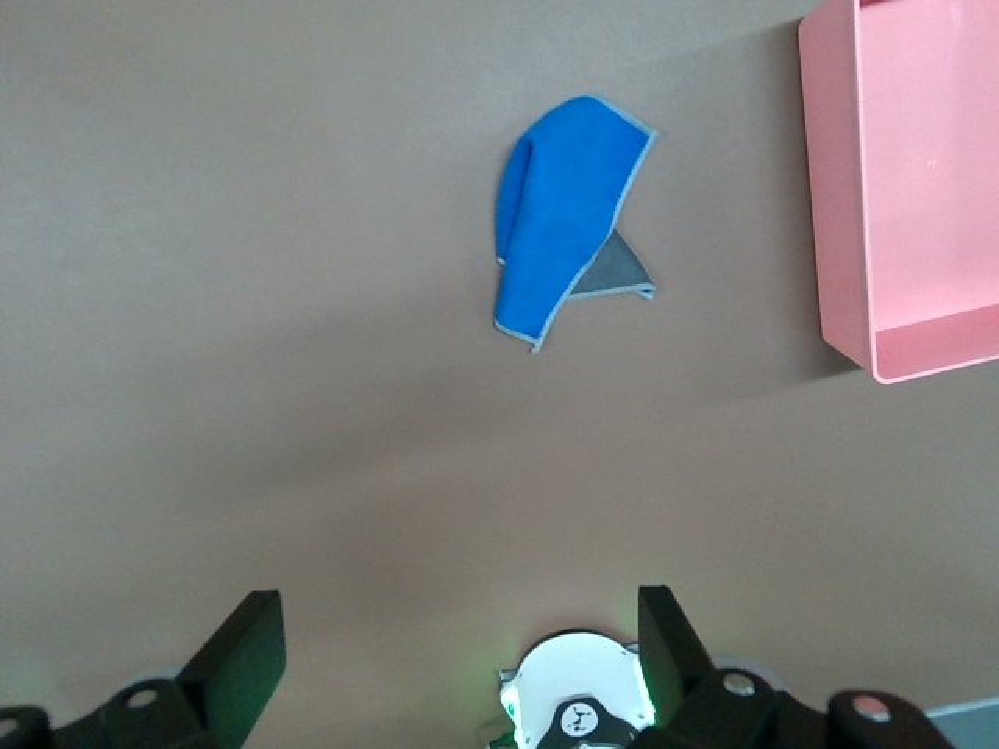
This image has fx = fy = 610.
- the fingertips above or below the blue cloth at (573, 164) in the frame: below
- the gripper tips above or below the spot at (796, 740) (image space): above
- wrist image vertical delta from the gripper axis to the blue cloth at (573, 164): 0.20m up
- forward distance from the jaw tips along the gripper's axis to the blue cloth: 0.39m
